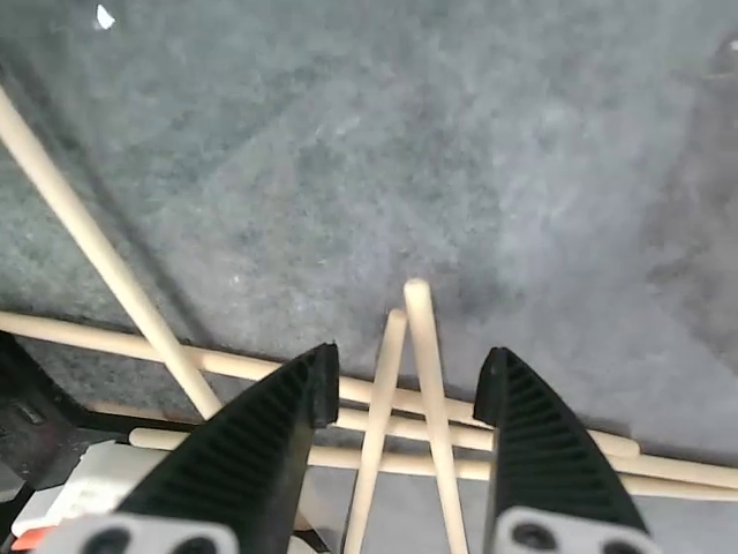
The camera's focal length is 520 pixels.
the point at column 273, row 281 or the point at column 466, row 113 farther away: the point at column 273, row 281
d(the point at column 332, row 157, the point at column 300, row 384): 52 millimeters
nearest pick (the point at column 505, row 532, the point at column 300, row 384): the point at column 505, row 532
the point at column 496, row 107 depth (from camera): 113 millimeters
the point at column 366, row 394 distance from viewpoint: 151 millimeters
